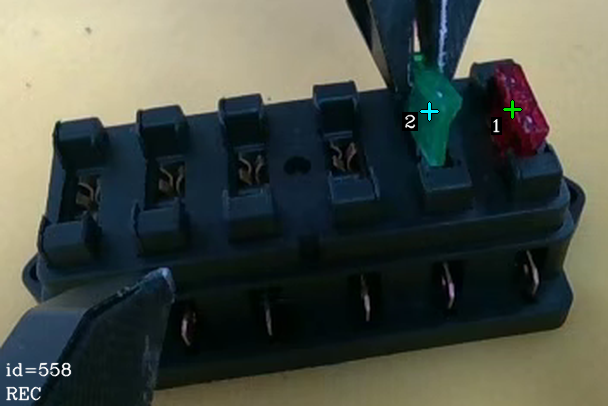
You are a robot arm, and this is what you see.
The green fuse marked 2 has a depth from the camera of 4.2 in.
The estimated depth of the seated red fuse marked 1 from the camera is 4.4 in.
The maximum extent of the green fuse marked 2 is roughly 0.6 in.
